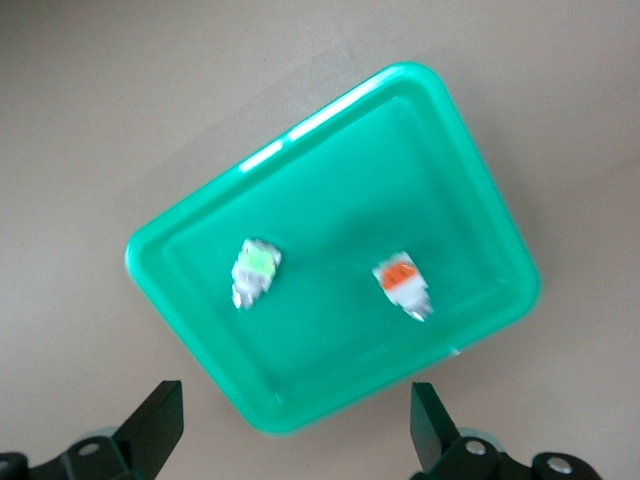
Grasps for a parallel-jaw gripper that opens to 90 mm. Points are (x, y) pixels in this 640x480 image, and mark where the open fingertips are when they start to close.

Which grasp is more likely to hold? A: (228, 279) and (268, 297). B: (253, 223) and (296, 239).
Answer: A

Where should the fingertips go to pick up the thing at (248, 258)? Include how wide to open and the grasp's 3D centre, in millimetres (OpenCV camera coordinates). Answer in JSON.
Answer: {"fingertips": [[226, 261], [283, 282]], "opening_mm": 60, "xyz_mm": [-68, 27, 387]}

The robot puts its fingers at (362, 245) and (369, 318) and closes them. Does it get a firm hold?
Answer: No

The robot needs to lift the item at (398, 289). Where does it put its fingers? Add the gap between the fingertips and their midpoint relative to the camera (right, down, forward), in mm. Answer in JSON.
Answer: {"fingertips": [[379, 298], [430, 269]], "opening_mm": 58, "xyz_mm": [81, 40, 384]}

